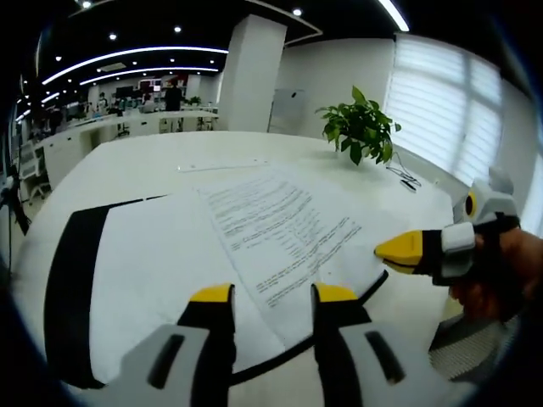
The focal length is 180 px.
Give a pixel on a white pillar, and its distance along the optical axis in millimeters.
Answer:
[248, 72], 2169 millimeters

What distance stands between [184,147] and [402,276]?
2.368ft

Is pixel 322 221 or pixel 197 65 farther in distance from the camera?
pixel 197 65

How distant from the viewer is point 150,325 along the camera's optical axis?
0.10 m

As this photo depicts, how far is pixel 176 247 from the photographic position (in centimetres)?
19.5

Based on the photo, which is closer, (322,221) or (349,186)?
(322,221)

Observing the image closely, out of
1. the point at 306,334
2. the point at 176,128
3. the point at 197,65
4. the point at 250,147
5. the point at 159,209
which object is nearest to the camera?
the point at 306,334

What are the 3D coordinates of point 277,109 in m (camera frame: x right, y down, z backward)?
(0.090, -1.943, -3.351)

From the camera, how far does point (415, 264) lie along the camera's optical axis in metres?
0.11

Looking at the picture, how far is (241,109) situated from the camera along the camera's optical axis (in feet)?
8.14

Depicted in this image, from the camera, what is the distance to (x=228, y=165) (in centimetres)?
47.8

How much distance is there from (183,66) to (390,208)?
7305 mm

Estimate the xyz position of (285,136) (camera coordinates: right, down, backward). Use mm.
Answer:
(82, -462, -1166)

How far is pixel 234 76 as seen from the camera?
2152 mm

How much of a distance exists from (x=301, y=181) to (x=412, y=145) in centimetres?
214.3

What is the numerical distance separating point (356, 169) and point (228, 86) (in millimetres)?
2554

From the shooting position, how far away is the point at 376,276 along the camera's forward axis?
0.663 ft

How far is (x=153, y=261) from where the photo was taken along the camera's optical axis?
16.7 cm
